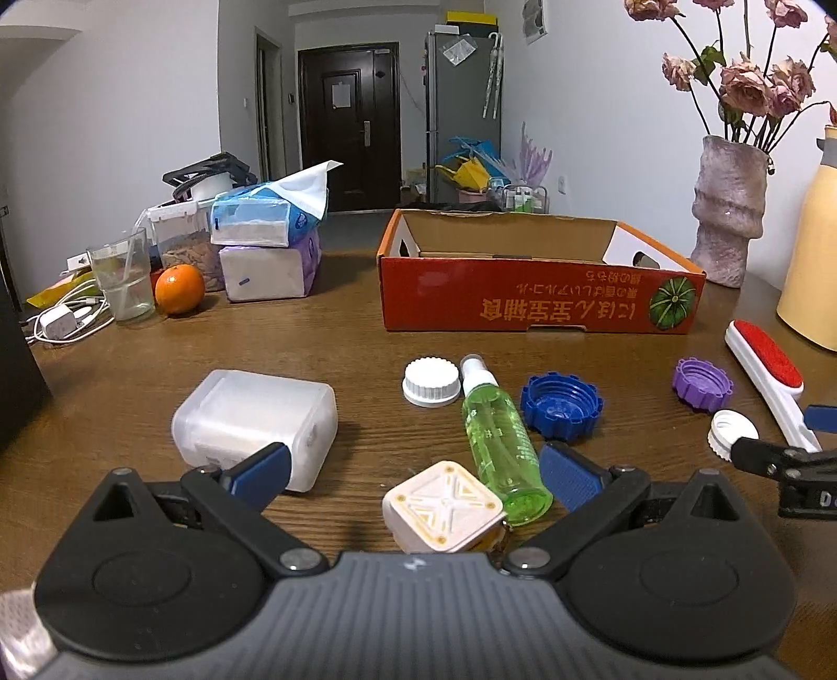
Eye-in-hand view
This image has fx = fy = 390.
Is the breadth of the green spray bottle seen at <500, 445> smaller than 0.05 m?
yes
Which sits in front relative to the camera, the cream square block seen at <444, 506> or the green spray bottle seen at <500, 445>?
the cream square block
